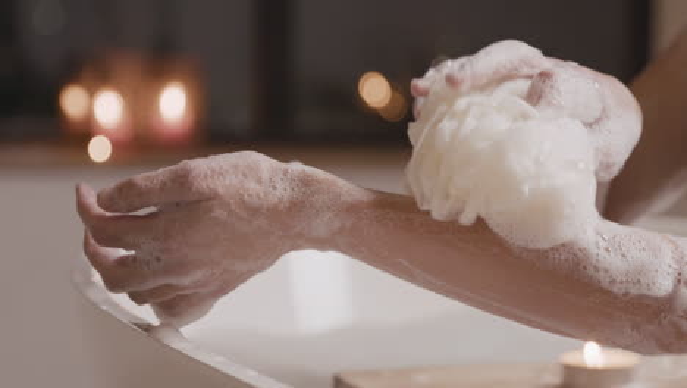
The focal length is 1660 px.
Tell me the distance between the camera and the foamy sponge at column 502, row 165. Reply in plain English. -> Roughly 0.941 meters from the viewpoint.
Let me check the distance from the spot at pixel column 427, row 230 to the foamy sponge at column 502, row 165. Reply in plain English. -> 0.090 meters or so.
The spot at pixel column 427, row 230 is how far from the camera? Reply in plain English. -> About 1.012 meters from the camera.
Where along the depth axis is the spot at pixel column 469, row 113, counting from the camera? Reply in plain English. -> About 0.974 meters.
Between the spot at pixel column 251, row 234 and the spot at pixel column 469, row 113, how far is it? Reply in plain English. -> Roughly 0.153 meters.
